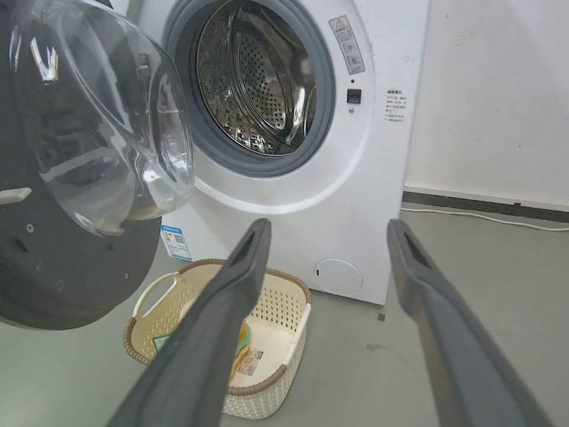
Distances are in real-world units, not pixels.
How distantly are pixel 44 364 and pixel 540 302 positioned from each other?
1133mm

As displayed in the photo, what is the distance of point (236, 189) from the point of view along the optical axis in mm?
652

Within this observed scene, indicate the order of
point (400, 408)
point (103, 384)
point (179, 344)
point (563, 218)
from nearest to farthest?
point (179, 344) < point (400, 408) < point (103, 384) < point (563, 218)

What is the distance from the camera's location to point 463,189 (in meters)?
0.940

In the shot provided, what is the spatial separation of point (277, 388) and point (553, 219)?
103.5 cm

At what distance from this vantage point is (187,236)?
0.781 meters

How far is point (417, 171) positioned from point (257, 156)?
0.641m

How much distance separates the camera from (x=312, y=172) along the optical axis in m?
0.554

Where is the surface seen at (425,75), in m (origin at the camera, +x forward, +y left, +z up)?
(0.818, -0.422, 0.418)

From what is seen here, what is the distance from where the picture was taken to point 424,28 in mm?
350

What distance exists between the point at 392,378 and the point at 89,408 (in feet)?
1.867

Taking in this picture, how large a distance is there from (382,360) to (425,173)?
665 mm

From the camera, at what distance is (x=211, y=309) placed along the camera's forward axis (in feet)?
0.241

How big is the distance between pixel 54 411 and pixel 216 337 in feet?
2.376

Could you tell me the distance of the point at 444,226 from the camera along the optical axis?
0.914m

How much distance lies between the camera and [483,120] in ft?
2.661

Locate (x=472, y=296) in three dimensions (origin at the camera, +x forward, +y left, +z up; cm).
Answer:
(66.5, -46.6, -20.8)

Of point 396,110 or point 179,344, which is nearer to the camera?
point 179,344

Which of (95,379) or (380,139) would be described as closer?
(380,139)

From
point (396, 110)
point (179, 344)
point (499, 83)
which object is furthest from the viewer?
point (499, 83)

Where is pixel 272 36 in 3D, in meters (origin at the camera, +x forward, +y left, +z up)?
(0.799, 0.033, 0.490)

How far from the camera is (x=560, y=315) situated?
586 mm

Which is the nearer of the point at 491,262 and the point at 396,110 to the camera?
the point at 396,110
